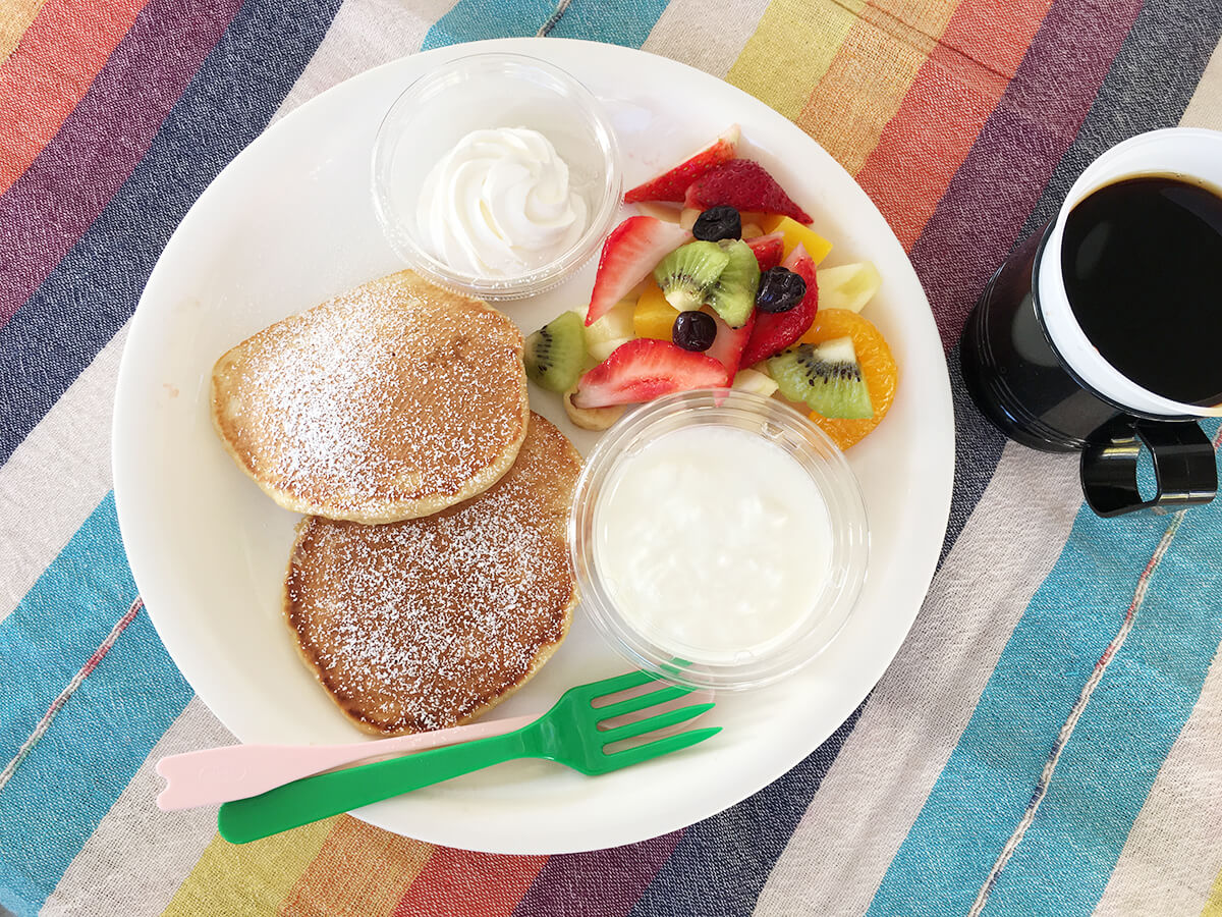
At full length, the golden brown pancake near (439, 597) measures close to 4.1 inches.
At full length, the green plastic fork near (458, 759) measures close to 5.8 inches.
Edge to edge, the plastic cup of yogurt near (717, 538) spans 3.5 inches.
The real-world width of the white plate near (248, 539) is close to 10.1 inches.
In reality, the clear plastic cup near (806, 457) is 3.5 inches wide.
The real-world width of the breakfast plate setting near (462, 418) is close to 10.0 inches.
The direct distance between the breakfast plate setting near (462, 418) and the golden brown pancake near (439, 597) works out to 2.2 inches.
